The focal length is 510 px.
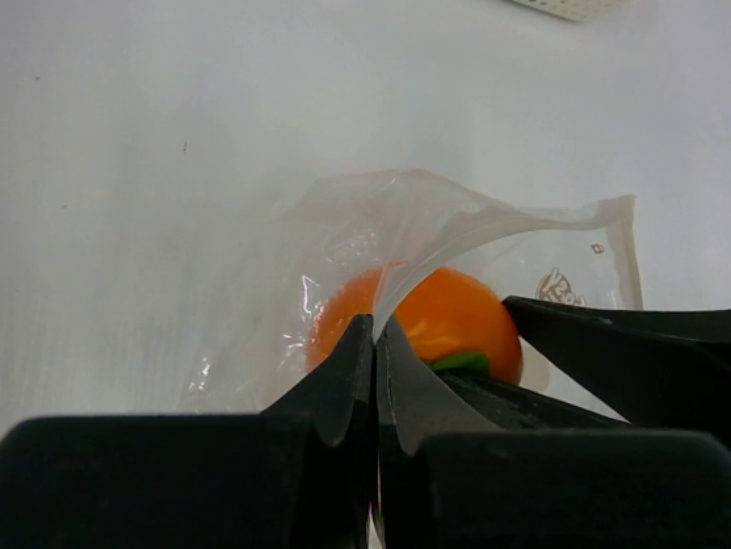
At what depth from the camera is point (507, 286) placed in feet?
1.168

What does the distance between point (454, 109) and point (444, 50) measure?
0.048 metres

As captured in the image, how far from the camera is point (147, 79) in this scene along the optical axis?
30.6cm

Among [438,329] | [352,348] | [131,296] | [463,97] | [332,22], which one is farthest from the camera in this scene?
[463,97]

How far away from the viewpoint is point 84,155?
0.289 metres

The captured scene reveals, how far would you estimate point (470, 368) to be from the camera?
18.2 centimetres

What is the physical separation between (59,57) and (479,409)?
29.8 cm

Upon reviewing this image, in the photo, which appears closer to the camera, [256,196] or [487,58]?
[256,196]

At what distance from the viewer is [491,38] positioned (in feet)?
1.350

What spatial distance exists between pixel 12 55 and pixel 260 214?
0.160 meters

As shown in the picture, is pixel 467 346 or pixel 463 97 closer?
pixel 467 346

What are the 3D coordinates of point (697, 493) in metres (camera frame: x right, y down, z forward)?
(0.020, 0.013, 0.031)

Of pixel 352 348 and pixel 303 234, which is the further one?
pixel 303 234

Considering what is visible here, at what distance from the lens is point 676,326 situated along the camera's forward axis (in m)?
0.164

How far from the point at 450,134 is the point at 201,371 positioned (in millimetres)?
242

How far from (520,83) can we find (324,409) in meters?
0.403

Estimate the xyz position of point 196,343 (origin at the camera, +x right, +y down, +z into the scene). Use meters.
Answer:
(-0.098, 0.040, 0.299)

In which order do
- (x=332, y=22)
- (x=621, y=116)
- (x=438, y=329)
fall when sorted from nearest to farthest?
(x=438, y=329)
(x=332, y=22)
(x=621, y=116)

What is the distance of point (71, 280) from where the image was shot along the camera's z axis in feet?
0.914

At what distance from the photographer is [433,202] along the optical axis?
36.8 centimetres

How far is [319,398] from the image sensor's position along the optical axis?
0.087m

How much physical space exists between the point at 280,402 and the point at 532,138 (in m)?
0.384

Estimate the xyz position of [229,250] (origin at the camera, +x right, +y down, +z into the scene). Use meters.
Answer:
(-0.083, -0.015, 0.312)
